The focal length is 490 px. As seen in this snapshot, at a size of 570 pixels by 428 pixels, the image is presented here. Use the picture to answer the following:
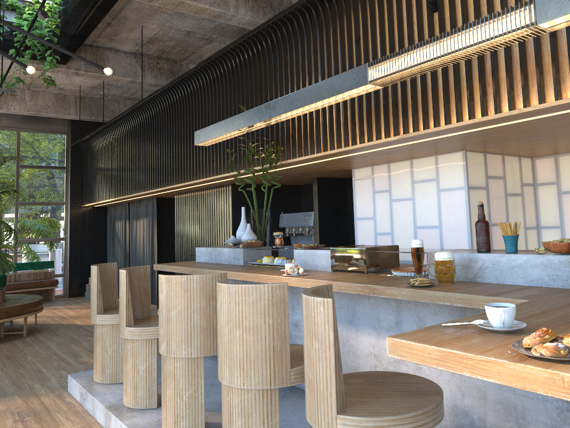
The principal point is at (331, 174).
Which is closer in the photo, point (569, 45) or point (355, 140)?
point (569, 45)

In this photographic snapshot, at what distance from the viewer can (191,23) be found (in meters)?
7.35

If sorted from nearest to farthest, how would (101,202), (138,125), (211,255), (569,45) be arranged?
(569,45) → (211,255) → (138,125) → (101,202)

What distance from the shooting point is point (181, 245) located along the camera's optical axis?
831 centimetres

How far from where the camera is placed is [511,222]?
16.5 ft

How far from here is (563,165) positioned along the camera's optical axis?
17.0 feet

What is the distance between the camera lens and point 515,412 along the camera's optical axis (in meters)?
2.43

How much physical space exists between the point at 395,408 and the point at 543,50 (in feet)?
7.65

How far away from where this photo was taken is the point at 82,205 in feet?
37.4

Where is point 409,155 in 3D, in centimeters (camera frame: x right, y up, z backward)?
(76, 18, -487)

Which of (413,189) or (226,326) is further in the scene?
(413,189)

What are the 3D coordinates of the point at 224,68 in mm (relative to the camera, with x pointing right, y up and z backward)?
(-1359, 1324, -6204)

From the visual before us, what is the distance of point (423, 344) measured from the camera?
1349 millimetres

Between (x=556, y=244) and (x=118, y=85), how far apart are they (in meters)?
9.94

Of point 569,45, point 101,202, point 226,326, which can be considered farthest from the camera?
point 101,202

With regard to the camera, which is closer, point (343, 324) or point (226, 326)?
point (226, 326)

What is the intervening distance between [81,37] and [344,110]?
436cm

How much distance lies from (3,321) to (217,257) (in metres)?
3.75

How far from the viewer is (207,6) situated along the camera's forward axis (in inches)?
228

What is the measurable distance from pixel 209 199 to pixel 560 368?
691 cm

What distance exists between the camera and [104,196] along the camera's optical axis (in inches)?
397

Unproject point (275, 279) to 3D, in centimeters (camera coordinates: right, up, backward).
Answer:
(-39, -72, -339)

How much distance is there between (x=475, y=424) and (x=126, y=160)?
8.14m
